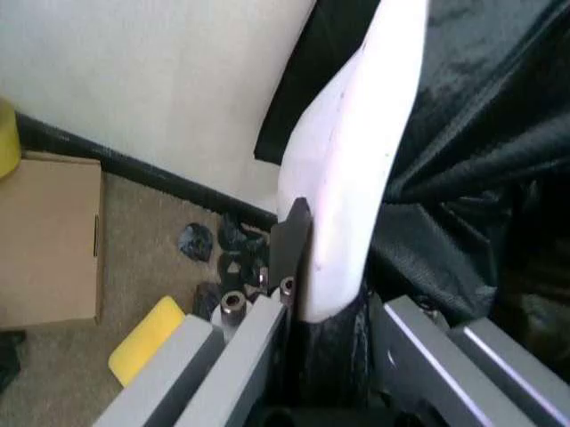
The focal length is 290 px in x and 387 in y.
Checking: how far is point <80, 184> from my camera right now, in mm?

436 mm from the camera.

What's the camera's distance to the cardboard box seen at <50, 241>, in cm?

The depth is 39.5 cm.

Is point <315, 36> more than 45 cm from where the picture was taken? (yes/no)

no

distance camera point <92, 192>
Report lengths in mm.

Looks like 440 mm.

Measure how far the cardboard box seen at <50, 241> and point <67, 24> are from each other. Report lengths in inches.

Estimated: 8.8 in.

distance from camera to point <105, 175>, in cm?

I'd estimate 50.4 cm.

